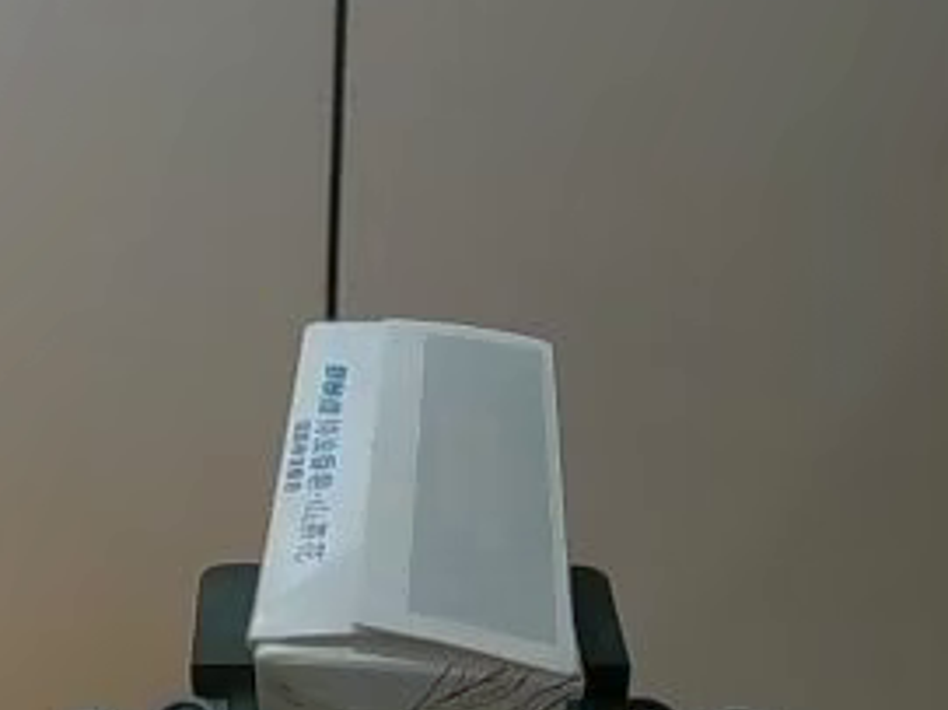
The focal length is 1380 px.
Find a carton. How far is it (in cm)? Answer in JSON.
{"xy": [411, 613], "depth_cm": 14.8}
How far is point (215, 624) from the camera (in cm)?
15.8
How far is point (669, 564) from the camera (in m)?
0.493
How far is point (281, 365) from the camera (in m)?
0.464
